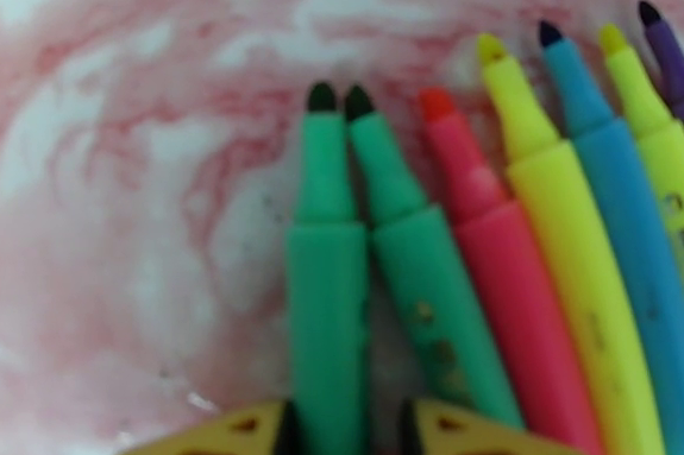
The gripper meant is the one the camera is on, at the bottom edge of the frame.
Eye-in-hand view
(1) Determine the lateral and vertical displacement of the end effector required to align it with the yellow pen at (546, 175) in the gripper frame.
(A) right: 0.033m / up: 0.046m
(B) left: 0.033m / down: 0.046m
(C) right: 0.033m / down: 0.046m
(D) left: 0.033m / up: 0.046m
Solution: (A) right: 0.033m / up: 0.046m
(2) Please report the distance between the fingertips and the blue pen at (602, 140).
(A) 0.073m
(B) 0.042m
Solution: (A) 0.073m
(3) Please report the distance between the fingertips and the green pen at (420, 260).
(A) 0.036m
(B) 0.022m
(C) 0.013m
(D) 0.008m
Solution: (A) 0.036m
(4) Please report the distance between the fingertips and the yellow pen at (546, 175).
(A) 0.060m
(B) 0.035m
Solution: (A) 0.060m
